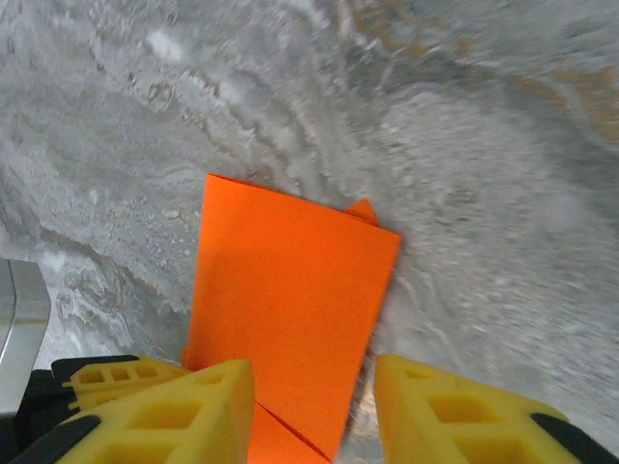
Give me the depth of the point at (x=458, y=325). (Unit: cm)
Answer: about 13.0 cm
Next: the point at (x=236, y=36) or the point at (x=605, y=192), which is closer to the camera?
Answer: the point at (x=605, y=192)
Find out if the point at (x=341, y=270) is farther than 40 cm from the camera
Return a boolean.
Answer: false
